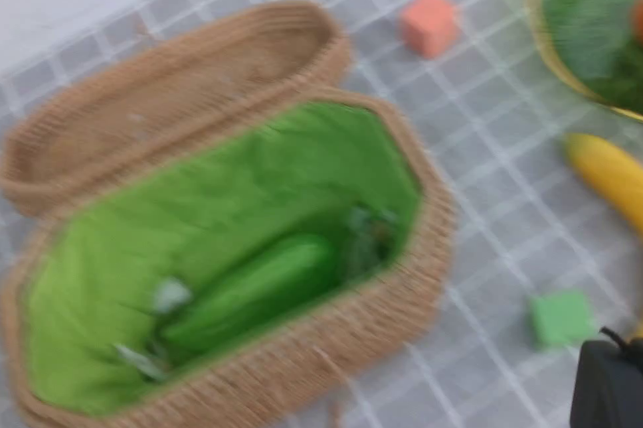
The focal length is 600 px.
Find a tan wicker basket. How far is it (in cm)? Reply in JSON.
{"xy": [262, 62], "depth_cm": 51.8}
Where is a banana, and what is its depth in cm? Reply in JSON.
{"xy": [607, 168], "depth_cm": 44.9}
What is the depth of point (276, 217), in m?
0.443
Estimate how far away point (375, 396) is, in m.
0.437
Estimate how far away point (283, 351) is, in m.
0.318
